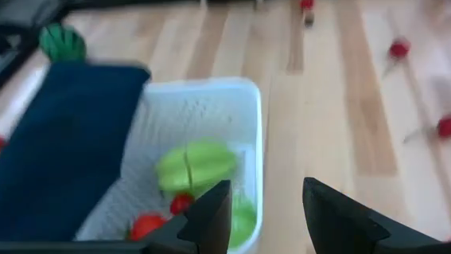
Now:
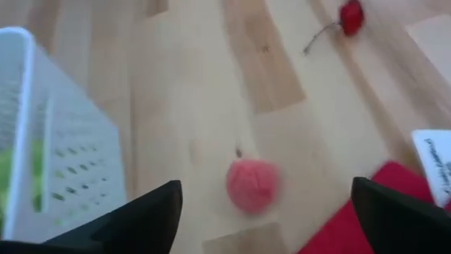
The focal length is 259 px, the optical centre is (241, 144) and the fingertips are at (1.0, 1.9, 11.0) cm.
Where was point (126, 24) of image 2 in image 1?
[269, 74]
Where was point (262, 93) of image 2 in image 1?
[365, 161]
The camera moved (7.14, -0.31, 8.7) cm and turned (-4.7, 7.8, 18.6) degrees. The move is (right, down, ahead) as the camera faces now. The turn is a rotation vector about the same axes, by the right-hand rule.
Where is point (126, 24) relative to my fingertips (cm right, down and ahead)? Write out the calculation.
In image 1: (269, 74)
Lens distortion: small
Without the rotation = (269, 74) rotated by (4.7, -7.8, -18.6) degrees = (207, 51)
Parallax in x = 207 − 126 = 81 px
Pixels from centre = 207 − 241 = -34 px
Depth = (focal length × move right − pixels from centre × move ahead) / parallax = (259 × 7.14 − (-34) × 8.7) / 81 = (1849.26 − (-295.8)) / 81 = 2145.06 / 81 = 26.5 cm
Right of the camera ≈ -12.0 cm
Down from the camera ≈ -12.5 cm
From the fingertips = (right, down, depth) − fingertips = (-12.0, -12.5, 26.5) − (1.0, 1.9, 11.0) = (-13.0, -14.4, 15.5) cm
Between the fingers? no
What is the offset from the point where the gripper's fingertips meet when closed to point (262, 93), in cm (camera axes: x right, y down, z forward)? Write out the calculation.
In image 1: (365, 161)
Lens distortion: small
Without the rotation = (365, 161) rotated by (4.7, -7.8, -18.6) degrees = (321, 107)
Parallax in x = 321 − 262 = 59 px
Pixels from centre = 321 − 241 = 80 px
Depth = (focal length × move right − pixels from centre × move ahead) / parallax = (259 × 7.14 − 80 × 8.7) / 59 = (1849.26 − 696) / 59 = 1153.26 / 59 = 19.5 cm
Right of the camera = (x − centre x) × depth / focal length = (262 − 241) × 19.5 / 259 = 1.6 cm
Down from the camera = (y − centre y) × depth / focal length = (93 − 144) × 19.5 / 259 = -3.8 cm
From the fingertips = (right, down, depth) − fingertips = (1.6, -3.8, 19.5) − (1.0, 1.9, 11.0) = (0.6, -5.7, 8.5) cm
Between the fingers? no
